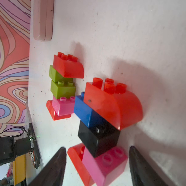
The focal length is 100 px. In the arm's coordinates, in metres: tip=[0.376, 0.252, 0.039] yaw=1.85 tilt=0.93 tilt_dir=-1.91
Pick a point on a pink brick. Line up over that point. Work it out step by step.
Pink brick: pixel (104, 163)
Going straight down, the gripper lands at: (100, 151)
Offset right in the picture ≈ 0.004 m
Offset up in the picture ≈ -0.008 m
Picture right, in the arm's axes = (cos(yaw), sin(yaw)) = (cos(1.85), sin(1.85)) = (-0.276, 0.961)
Picture up, in the arm's axes = (-sin(yaw), cos(yaw)) = (-0.961, -0.276)
Move = offset right · picture right + offset up · picture up = 0.004 · (-0.276, 0.961) + (-0.008) · (-0.961, -0.276) = (0.007, 0.006) m
Target = tip + move = (0.376, 0.252) + (0.007, 0.006) = (0.383, 0.258) m
Distance to move = √(0.007² + 0.006²) = 0.009 m
Lined up already (within 0.02 m)? 0.009 < 0.02, so yes
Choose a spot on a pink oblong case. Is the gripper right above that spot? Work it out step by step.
Pink oblong case: pixel (42, 21)
Going straight down, the gripper lands at: (100, 151)
Offset right in the picture ≈ -0.200 m
Offset up in the picture ≈ 0.211 m
Picture right, in the arm's axes = (cos(yaw), sin(yaw)) = (cos(1.85), sin(1.85)) = (-0.276, 0.961)
Picture up, in the arm's axes = (-sin(yaw), cos(yaw)) = (-0.961, -0.276)
Move = offset right · picture right + offset up · picture up = -0.200 · (-0.276, 0.961) + 0.211 · (-0.961, -0.276) = (-0.148, -0.250) m
Target = tip + move = (0.376, 0.252) + (-0.148, -0.250) = (0.228, 0.002) m
Distance to move = √((-0.148)² + (-0.250)²) = 0.291 m
Lined up (within 0.02 m)? 0.291 ≥ 0.02, so no
